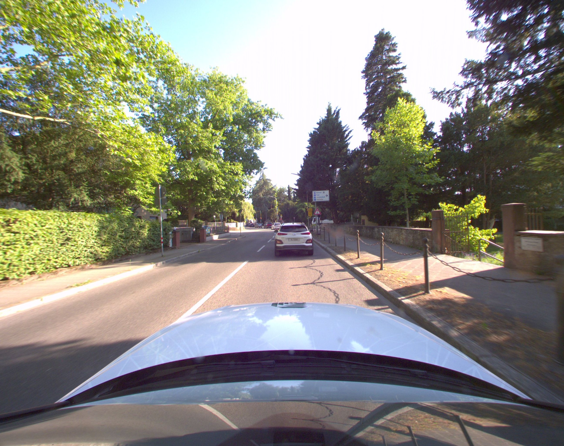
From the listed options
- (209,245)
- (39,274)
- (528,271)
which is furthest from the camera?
(209,245)

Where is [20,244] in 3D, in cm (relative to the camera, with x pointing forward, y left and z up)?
(587, 739, -62)

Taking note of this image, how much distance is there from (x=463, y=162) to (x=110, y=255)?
2539 centimetres

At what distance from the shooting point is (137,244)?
10.5 meters

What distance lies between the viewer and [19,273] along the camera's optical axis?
5.88 m

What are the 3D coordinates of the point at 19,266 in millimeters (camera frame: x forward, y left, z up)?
(5855, 7384, -1228)

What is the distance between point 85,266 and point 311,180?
961 inches

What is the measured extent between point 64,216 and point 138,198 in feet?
15.6

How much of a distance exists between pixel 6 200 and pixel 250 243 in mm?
12500

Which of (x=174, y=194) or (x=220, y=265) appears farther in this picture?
(x=174, y=194)

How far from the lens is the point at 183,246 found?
628 inches

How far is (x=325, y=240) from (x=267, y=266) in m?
8.96

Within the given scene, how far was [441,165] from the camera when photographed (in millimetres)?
17745

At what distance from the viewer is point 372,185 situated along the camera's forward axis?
1986 centimetres

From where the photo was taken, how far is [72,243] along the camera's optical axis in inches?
284

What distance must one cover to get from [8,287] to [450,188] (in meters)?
24.0

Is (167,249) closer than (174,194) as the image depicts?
Yes

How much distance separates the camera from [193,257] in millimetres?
10695

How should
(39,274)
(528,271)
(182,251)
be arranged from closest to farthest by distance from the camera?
(528,271)
(39,274)
(182,251)

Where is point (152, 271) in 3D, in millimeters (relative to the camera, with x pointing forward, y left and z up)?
(7628, 4821, -1773)

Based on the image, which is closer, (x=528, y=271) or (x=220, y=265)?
(x=528, y=271)

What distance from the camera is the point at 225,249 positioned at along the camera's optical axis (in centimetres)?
1368

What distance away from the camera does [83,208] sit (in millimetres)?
10476
